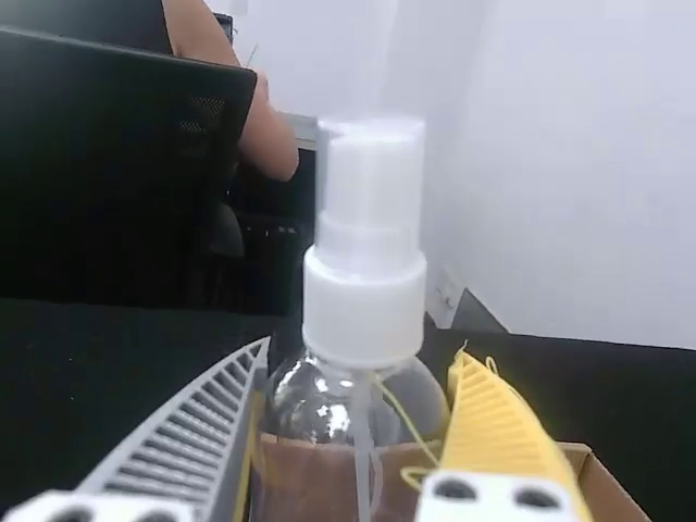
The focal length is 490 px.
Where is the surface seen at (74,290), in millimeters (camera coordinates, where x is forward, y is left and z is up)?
(565, 296, -41)

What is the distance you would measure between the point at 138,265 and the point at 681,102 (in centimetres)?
85.2

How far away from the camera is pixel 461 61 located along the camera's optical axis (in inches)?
58.25

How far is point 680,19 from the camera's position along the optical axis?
2.629 ft

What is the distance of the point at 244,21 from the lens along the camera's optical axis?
1.815 m

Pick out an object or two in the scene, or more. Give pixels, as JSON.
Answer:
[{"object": "clear bottle", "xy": [353, 404]}]

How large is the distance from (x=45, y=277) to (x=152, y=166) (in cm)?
17.8

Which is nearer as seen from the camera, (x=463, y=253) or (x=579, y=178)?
(x=579, y=178)

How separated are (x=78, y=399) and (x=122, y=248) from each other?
1.014ft

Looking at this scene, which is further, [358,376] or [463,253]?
[463,253]

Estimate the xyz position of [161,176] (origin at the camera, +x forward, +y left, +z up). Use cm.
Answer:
(52.2, 18.3, 8.2)

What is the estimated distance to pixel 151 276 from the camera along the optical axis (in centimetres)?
59.2

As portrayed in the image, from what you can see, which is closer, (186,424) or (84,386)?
(186,424)

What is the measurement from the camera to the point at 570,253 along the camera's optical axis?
1.013 meters

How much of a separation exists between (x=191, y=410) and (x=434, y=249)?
5.066ft

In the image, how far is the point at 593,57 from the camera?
0.985 m

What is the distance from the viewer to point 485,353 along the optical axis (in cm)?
40.5

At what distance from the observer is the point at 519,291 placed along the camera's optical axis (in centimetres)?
116.7
